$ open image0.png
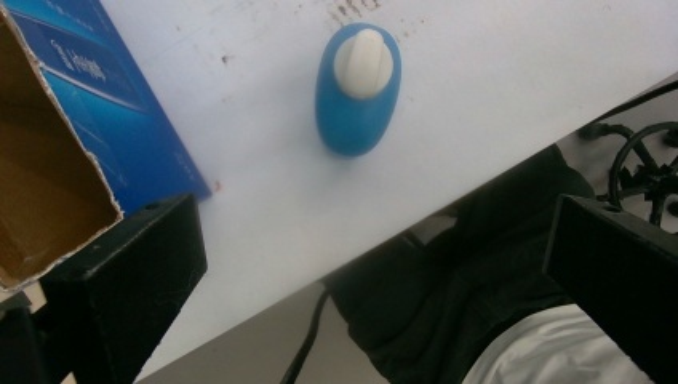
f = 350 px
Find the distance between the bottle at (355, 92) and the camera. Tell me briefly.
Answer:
Depth: 8 inches.
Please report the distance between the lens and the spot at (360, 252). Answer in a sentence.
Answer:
Its depth is about 15 inches.
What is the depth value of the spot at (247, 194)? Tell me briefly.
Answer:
15 inches or so.
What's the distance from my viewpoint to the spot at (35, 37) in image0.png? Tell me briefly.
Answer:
Roughly 9 inches from the viewpoint.
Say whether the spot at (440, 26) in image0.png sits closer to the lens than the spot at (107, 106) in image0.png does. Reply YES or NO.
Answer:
NO
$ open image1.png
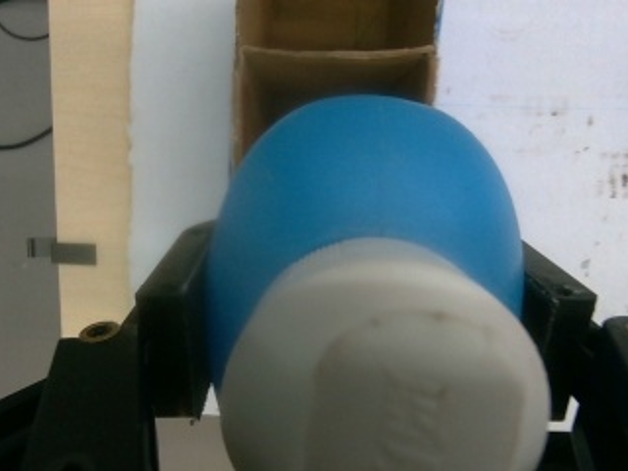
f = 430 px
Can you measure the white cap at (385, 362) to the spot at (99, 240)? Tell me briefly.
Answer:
Close to 16 inches.
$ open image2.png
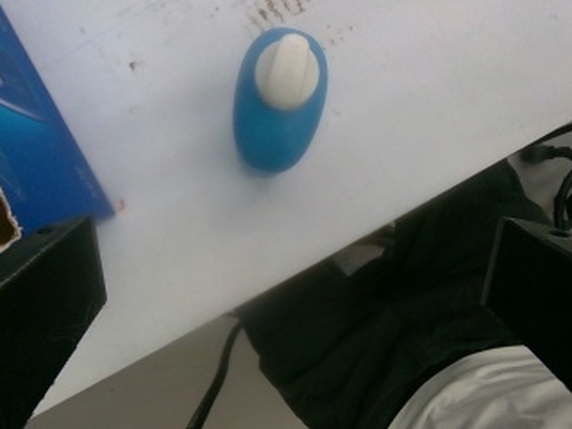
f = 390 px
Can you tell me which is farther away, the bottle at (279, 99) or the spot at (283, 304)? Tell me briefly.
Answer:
the spot at (283, 304)
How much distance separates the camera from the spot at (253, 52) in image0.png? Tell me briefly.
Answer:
Looks like 15 inches.
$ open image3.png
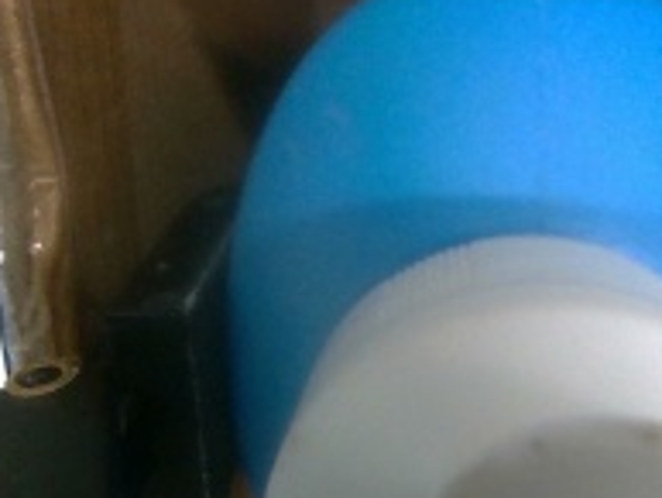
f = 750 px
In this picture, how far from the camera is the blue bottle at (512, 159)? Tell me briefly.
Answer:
Estimated at 3 inches.
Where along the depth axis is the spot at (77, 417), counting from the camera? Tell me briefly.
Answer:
Maybe 3 inches.
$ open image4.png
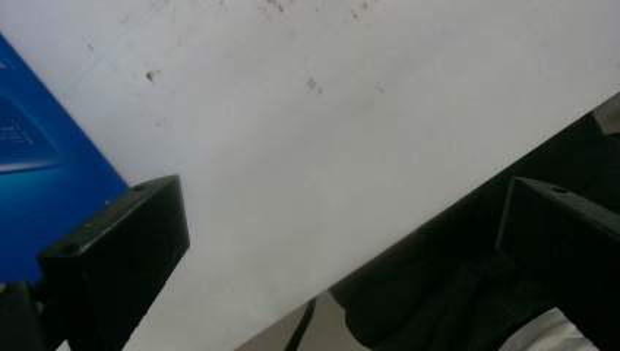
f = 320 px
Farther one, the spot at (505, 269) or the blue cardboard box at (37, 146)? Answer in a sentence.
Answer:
I think the spot at (505, 269).
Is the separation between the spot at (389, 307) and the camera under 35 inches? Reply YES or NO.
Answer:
YES
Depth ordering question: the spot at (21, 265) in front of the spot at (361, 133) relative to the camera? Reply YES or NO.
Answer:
YES
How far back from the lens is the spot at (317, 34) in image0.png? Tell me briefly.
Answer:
15 inches from the camera.
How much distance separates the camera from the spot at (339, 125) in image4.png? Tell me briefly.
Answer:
About 11 inches from the camera.
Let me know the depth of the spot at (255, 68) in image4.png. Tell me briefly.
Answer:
About 11 inches.
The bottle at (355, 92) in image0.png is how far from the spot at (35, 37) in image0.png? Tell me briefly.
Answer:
Roughly 8 inches.
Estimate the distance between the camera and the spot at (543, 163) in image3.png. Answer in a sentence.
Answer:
The spot at (543, 163) in image3.png sits about 3 inches away.
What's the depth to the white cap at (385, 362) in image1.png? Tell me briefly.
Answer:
Looks like 2 inches.
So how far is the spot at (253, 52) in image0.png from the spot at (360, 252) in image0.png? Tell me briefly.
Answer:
10 inches
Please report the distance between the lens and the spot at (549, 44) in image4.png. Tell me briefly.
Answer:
Maybe 10 inches.
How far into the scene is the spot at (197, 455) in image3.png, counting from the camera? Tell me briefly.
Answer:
About 3 inches.
